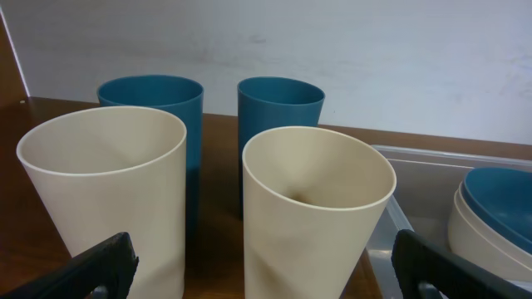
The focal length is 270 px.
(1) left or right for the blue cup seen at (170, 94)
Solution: From what I can see, left.
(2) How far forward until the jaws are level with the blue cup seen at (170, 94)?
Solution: 20.7 centimeters more.
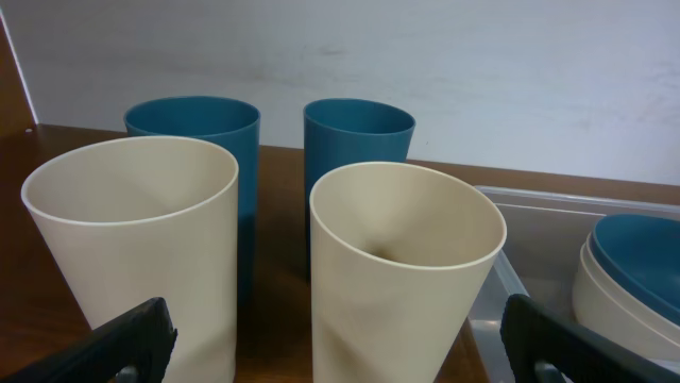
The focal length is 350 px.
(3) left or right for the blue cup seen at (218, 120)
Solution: From what I can see, left.
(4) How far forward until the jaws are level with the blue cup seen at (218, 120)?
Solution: 20.7 centimeters more.
